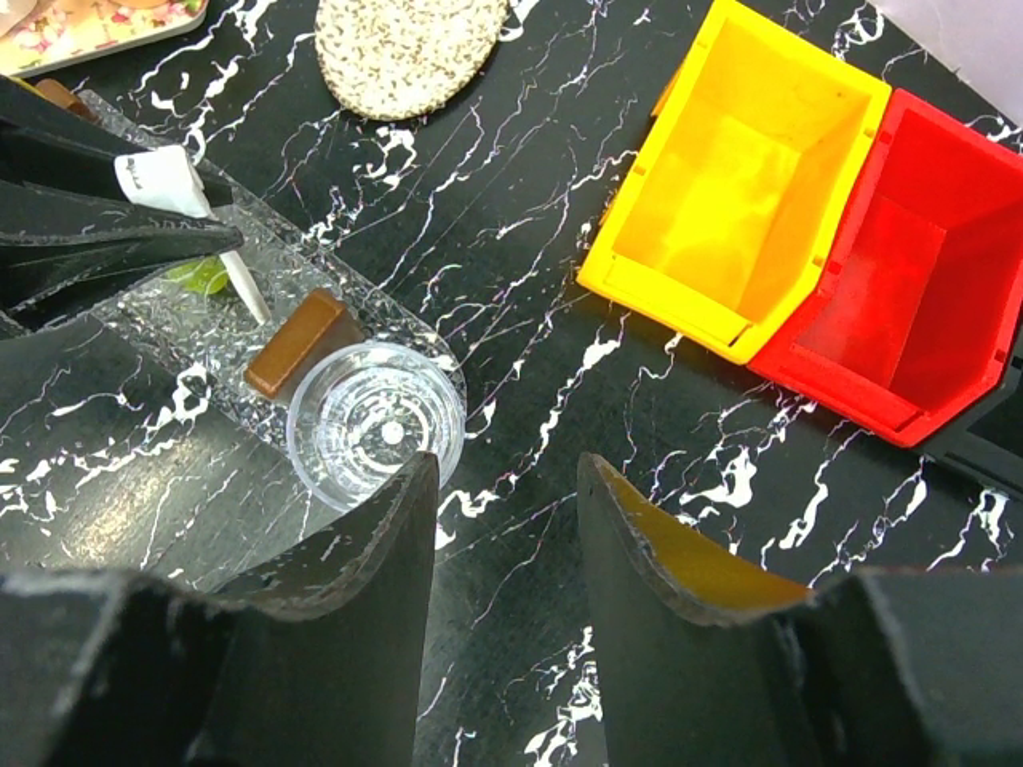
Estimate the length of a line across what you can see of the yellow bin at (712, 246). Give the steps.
Physical size ~ 18.5 cm
Edge pixels: (670, 325), (812, 45)
Apparent size = sqrt((812 - 670)**2 + (325 - 45)**2) = 314 px
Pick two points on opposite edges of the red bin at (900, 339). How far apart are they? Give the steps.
Physical size ~ 18.6 cm
Edge pixels: (850, 418), (996, 144)
Apparent size = sqrt((996 - 850)**2 + (418 - 144)**2) = 310 px
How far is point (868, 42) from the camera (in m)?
0.462
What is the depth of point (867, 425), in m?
0.398
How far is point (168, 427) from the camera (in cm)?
37.6
